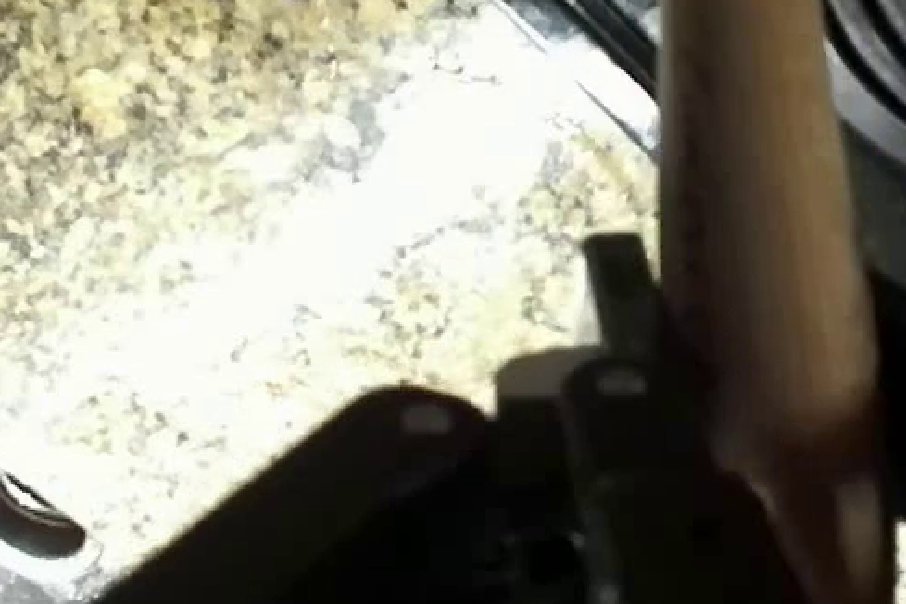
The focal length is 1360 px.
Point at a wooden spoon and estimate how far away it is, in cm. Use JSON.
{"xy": [760, 271], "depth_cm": 14.2}
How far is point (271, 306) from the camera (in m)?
0.554
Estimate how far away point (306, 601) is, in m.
0.100
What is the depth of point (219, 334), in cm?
56.9
